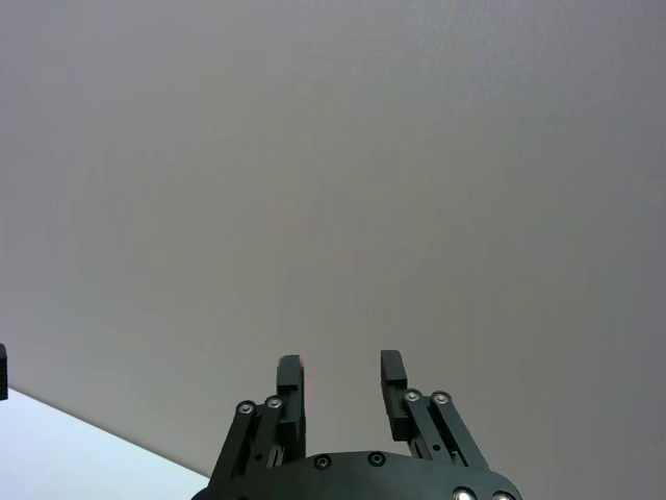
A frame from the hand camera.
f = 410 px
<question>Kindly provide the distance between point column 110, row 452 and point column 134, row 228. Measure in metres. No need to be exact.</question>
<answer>0.18 metres.</answer>
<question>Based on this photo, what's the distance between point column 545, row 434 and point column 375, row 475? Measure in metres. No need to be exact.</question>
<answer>0.21 metres.</answer>
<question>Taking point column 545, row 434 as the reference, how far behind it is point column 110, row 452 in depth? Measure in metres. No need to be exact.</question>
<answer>0.07 metres.</answer>
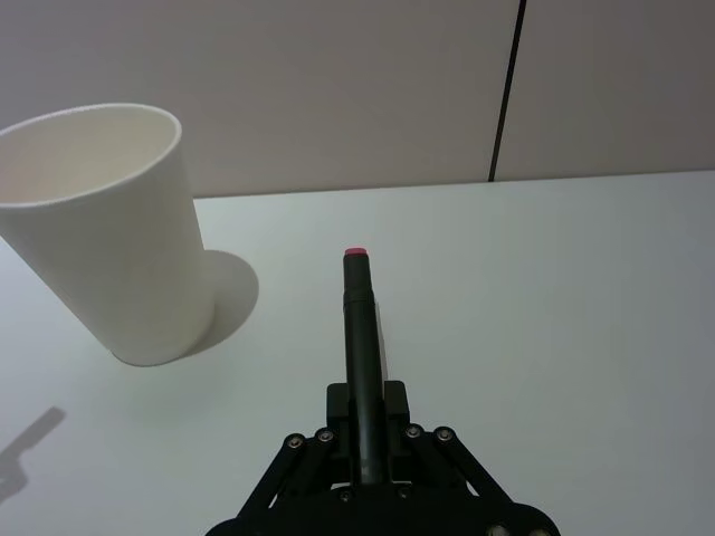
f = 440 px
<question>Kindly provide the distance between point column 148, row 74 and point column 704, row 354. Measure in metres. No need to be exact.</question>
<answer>0.38 metres.</answer>
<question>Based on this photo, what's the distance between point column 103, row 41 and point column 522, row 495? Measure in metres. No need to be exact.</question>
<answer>0.35 metres.</answer>
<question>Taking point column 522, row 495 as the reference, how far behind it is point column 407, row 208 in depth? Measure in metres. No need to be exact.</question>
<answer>0.15 metres.</answer>
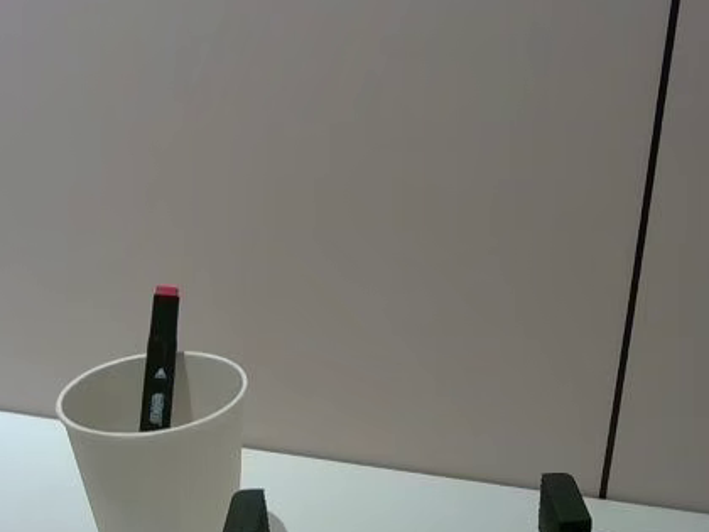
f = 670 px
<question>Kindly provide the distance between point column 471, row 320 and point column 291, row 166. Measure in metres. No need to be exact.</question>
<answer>0.15 metres.</answer>
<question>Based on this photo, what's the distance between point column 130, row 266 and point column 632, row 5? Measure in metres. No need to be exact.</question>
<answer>0.35 metres.</answer>
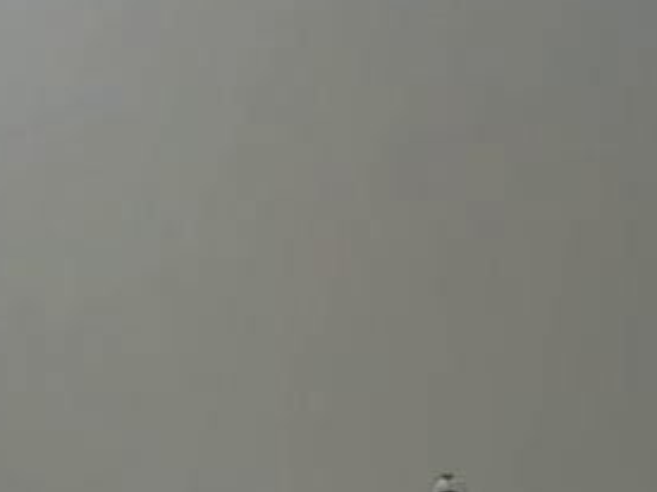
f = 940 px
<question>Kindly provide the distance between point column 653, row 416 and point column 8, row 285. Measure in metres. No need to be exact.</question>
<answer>0.32 metres.</answer>
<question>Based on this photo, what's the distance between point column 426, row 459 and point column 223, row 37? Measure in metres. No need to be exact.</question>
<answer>0.17 metres.</answer>
